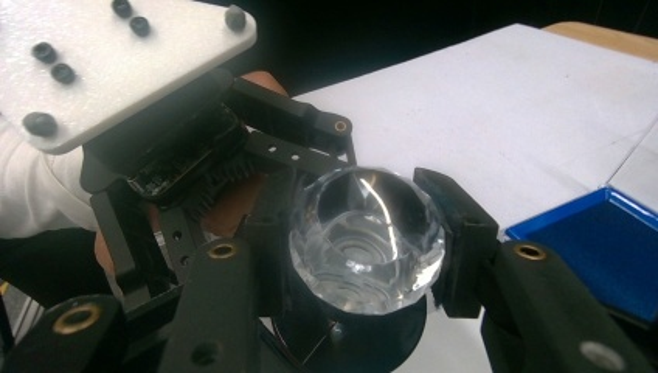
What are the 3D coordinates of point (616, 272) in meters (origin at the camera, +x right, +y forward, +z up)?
(0.161, 0.186, -0.047)

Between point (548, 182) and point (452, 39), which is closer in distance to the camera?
point (548, 182)

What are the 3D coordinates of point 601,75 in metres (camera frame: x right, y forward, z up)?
(0.297, 0.363, 0.122)

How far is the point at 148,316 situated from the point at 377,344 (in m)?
0.061

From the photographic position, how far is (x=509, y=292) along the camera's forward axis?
0.064m

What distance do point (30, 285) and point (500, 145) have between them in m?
0.449

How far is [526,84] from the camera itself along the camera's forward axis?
0.376 meters

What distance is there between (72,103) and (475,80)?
419mm

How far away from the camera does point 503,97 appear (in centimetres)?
36.5

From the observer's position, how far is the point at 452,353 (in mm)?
184

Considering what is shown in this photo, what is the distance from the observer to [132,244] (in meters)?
0.122

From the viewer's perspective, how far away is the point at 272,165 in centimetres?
13.8

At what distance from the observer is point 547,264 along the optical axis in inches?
2.64

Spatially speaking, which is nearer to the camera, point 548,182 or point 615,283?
point 615,283

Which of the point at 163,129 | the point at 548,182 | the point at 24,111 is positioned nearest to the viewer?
the point at 24,111

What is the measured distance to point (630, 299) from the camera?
174mm

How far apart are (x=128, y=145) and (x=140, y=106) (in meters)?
0.043
